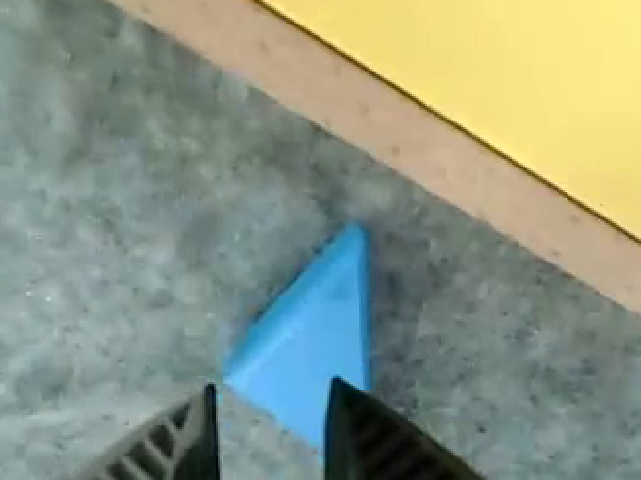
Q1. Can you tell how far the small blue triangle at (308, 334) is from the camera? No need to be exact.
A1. about 141 millimetres

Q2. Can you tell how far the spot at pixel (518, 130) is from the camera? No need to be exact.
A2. about 127 millimetres

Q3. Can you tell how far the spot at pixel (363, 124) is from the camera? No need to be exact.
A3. about 125 millimetres

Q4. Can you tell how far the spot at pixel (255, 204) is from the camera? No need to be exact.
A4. about 138 millimetres

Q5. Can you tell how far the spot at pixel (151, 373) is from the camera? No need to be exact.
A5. about 152 millimetres

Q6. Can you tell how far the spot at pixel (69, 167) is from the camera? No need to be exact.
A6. about 134 millimetres

